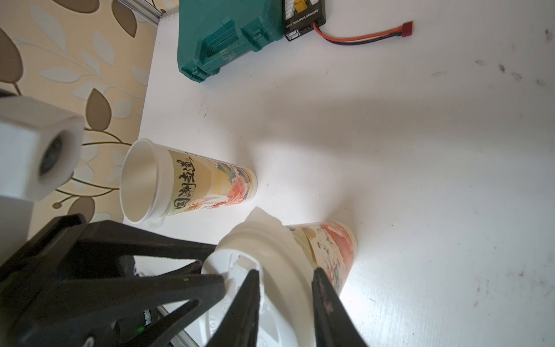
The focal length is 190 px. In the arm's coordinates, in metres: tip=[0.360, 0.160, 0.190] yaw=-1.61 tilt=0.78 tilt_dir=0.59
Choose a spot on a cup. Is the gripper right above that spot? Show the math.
Cup: at (172, 181)
Where the gripper would land: (289, 276)
Error right in the image ≈ -0.154 m
Error up in the image ≈ 0.053 m
Image right, in the arm's axes = (cos(yaw), sin(yaw)) = (cos(-1.61), sin(-1.61)) = (-0.039, -0.999)
Image up, in the arm's axes = (-sin(yaw), cos(yaw)) = (0.999, -0.039)
Move = error right * image right + error up * image up = -0.154 * (-0.039, -0.999) + 0.053 * (0.999, -0.039) = (0.059, 0.152) m
Goal = tip + move = (0.360, 0.160) + (0.059, 0.152) = (0.419, 0.312) m
Distance to move = sqrt(0.059^2 + 0.152^2) = 0.163 m
Lined up (within 0.02 m)? 0.163 >= 0.02, so no
